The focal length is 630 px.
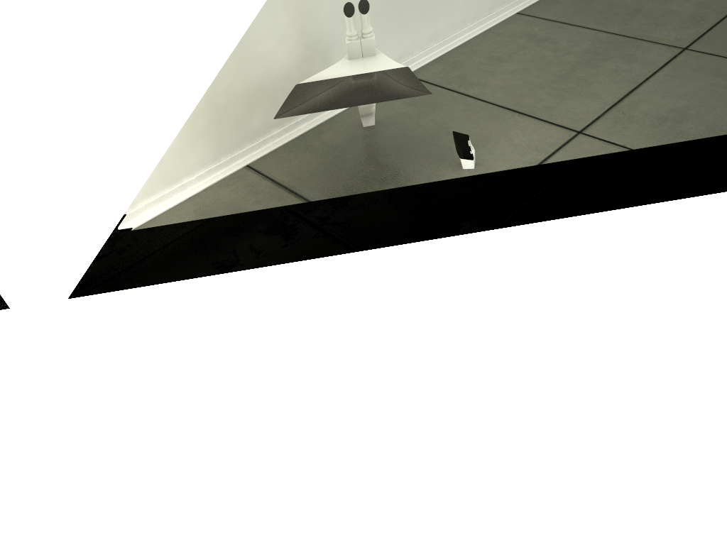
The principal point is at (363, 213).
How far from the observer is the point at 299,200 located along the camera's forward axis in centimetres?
150

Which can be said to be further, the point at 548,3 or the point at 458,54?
the point at 548,3

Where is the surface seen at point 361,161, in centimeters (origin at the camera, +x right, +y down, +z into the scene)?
(0, -13, 160)

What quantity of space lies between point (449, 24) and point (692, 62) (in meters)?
0.73

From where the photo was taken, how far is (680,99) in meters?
1.65

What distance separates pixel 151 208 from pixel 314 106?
1.54 ft

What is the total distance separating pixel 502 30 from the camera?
7.02 ft

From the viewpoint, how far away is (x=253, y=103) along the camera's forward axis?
1.63m

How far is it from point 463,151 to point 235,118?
0.59 meters

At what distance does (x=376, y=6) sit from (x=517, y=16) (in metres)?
0.67

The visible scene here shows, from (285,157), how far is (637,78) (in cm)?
101

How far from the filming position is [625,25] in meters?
2.06

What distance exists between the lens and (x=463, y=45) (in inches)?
82.1

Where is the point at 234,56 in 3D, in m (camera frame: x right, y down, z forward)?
(-0.32, -0.38, 1.53)

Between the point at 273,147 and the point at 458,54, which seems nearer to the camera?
the point at 273,147

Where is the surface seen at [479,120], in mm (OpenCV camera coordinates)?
(313, -249, 1688)

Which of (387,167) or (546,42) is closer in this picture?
(387,167)

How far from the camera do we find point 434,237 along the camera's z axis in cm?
149

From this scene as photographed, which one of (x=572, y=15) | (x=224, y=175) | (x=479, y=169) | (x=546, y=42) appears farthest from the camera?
(x=572, y=15)

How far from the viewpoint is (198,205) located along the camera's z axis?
1.53 meters

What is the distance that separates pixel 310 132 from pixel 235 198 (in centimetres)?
33

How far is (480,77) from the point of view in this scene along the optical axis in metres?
1.89

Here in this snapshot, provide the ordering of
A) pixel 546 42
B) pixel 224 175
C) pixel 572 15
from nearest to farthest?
pixel 224 175
pixel 546 42
pixel 572 15
